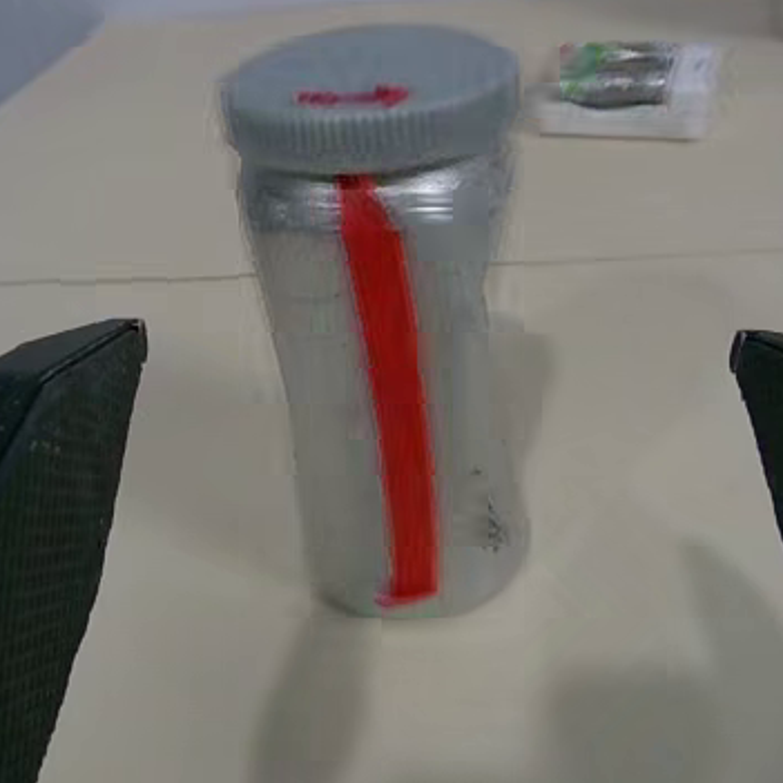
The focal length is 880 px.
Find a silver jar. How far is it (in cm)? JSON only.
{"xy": [369, 130], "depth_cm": 13.7}
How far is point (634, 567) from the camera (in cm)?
19.2
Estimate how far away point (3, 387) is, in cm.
7.5
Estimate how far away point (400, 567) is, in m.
0.18
